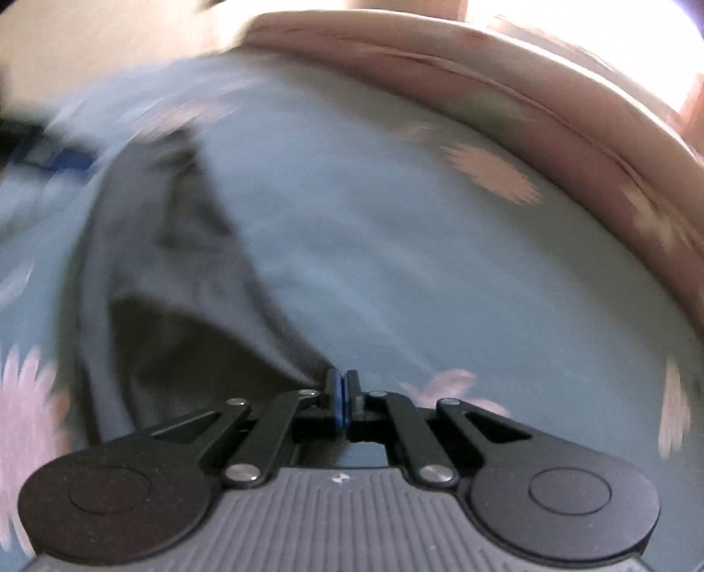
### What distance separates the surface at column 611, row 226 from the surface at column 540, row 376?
38.2cm.

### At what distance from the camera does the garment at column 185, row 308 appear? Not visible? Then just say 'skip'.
20.0cm.

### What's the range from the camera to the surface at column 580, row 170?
40.2cm.

